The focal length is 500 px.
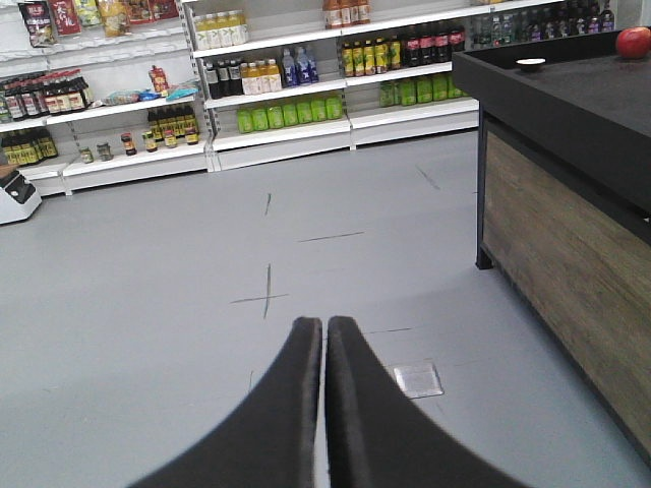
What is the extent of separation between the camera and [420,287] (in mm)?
1797

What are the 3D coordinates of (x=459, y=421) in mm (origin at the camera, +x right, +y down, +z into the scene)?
(342, 479, 1260)

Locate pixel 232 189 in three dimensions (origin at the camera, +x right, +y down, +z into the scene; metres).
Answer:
(-0.526, -0.232, 2.959)

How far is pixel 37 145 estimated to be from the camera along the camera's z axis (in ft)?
11.318

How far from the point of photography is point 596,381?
3.678 feet

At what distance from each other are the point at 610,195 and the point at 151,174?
2.873 m

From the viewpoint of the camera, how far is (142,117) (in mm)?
3522

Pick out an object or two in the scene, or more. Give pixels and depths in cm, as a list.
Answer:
- metal plate (417, 379): 140.3 cm
- white dish (529, 63): 148.4 cm

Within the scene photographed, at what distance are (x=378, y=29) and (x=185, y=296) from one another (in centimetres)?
226.4

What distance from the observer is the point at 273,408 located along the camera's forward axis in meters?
0.078

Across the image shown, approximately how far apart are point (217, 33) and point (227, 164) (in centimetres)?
79.8

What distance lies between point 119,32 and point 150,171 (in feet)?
2.953

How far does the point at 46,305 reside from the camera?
6.725ft

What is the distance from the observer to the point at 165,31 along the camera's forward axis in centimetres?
329.7

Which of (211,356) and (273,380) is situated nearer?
(273,380)

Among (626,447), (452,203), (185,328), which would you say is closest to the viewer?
(626,447)

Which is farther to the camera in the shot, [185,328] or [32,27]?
[32,27]

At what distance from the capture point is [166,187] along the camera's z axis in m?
3.137
